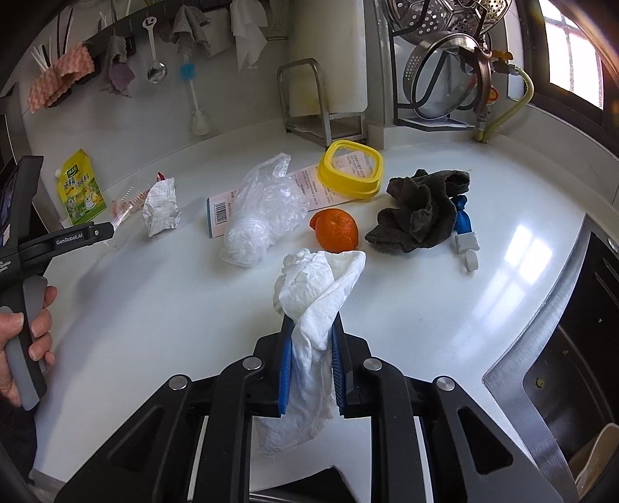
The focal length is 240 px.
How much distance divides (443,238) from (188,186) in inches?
15.47

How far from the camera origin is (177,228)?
26.3 cm

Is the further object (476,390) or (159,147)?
(159,147)

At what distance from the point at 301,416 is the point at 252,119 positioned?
0.58 meters

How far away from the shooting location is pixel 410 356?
0.407 ft

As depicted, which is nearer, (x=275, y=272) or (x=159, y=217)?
(x=275, y=272)

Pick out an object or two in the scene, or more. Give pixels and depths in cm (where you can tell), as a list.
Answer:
- white counter [154,309]: 17.3 cm
- sink [561,367]
- orange peel [336,228]: 17.9 cm
- barcode leaflet [218,211]: 24.2 cm
- clear plastic bag [263,213]
- dark rag [421,211]: 13.9 cm

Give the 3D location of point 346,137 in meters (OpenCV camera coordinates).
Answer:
(0.062, -0.219, 0.367)

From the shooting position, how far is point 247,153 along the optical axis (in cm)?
43.7

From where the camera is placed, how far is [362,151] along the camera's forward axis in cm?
24.3

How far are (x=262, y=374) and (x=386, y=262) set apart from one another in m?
0.14

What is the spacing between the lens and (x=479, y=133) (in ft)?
1.26

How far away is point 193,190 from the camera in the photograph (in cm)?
34.0

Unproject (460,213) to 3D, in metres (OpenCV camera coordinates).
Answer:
(0.137, -0.046, 0.183)

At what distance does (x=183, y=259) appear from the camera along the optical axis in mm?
216

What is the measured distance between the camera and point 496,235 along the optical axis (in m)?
0.19

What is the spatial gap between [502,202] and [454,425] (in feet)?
0.99

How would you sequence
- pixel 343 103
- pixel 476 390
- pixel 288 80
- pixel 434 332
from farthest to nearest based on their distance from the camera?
pixel 288 80
pixel 343 103
pixel 434 332
pixel 476 390
